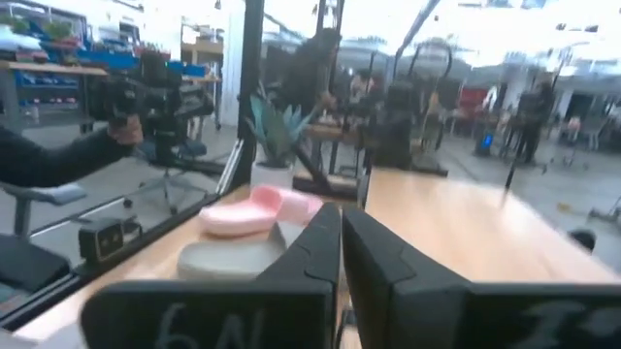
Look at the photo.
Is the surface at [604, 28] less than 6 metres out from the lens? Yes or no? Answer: yes
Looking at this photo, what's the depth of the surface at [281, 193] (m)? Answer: 0.600 metres
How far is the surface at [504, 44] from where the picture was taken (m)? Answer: 3.960 metres
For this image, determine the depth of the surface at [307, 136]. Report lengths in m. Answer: 0.750 metres
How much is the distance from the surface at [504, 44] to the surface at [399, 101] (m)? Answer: 4.322 metres
